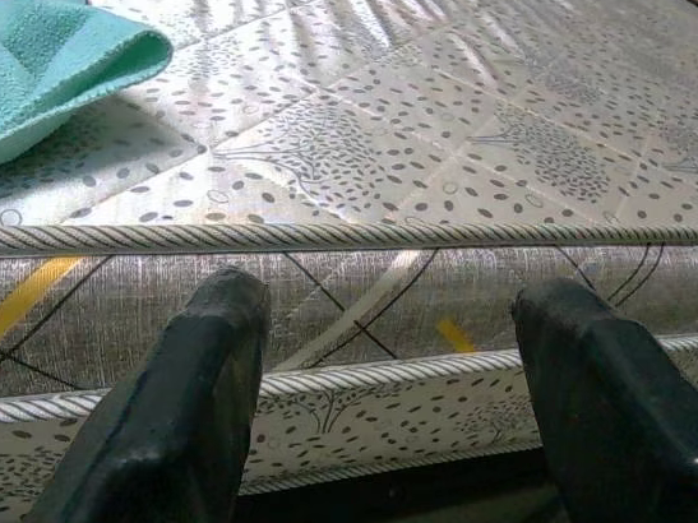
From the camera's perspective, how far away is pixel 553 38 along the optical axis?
1.773ft

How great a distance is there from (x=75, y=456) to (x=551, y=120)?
40.4cm

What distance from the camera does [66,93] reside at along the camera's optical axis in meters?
0.228

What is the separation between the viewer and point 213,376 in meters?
0.066

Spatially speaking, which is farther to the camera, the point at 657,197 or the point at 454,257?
the point at 657,197

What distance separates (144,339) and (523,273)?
7.61 inches

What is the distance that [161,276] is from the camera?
218 millimetres

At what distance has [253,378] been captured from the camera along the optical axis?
0.291 feet

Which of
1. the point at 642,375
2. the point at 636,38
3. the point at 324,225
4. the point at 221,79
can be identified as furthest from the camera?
the point at 636,38

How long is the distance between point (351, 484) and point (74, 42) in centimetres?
33.6

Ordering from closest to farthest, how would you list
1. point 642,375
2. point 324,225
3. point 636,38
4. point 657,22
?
point 642,375
point 324,225
point 636,38
point 657,22

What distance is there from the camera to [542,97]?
0.421m

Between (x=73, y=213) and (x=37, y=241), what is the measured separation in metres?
0.023

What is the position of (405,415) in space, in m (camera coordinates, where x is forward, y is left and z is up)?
(0.320, -0.036, -0.097)

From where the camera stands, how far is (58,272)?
20.6 cm

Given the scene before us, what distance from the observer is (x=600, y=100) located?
44.2 centimetres

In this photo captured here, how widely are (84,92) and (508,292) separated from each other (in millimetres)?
230

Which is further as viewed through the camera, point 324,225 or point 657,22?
point 657,22

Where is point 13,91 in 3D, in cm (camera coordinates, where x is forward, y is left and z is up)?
(25.0, 16.3, 8.2)

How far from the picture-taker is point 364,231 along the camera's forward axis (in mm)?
248

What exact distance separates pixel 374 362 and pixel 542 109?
0.261m

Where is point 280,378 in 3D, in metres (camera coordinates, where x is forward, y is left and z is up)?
(0.254, 0.034, -0.058)

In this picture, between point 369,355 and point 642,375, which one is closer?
point 642,375
